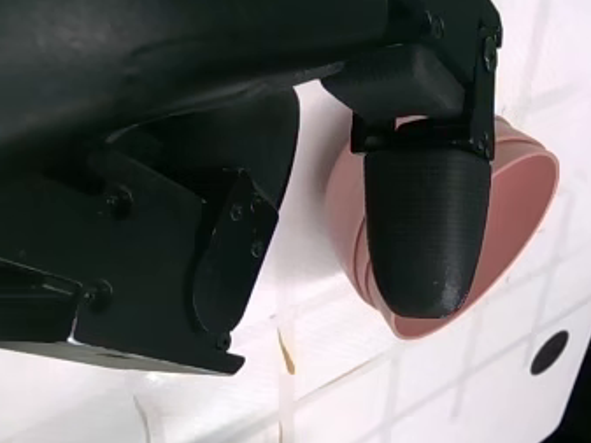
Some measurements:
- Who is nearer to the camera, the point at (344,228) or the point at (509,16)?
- It looks like the point at (344,228) is nearer.
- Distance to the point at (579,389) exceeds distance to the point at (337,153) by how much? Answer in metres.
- About 0.582 m.
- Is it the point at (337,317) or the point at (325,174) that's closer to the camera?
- Should be the point at (325,174).
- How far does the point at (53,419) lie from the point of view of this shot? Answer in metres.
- Looks like 0.359 m.
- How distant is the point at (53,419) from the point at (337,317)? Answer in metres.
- approx 0.175 m
